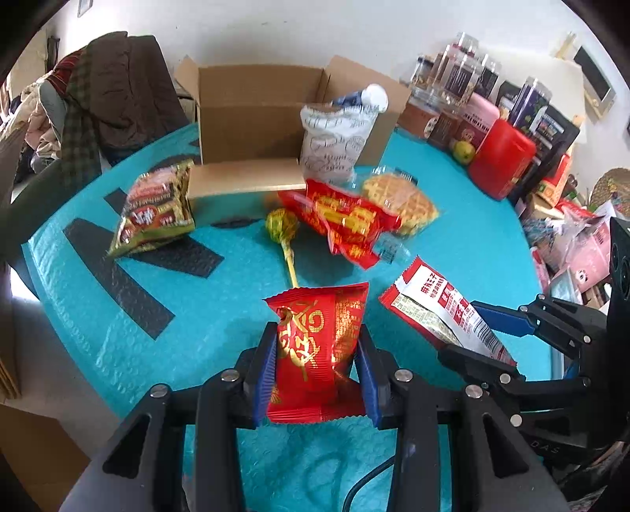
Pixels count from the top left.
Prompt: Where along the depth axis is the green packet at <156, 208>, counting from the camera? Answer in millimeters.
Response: About 158 mm.

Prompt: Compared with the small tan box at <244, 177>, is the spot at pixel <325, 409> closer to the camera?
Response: Yep.

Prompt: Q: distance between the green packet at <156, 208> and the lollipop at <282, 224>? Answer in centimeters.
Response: About 10.5 cm.

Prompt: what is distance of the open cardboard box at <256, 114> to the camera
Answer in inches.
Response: About 7.1 in.

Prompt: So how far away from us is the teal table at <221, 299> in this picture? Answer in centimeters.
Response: About 16.2 cm.

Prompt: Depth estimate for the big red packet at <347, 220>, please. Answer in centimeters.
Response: About 18.7 cm.

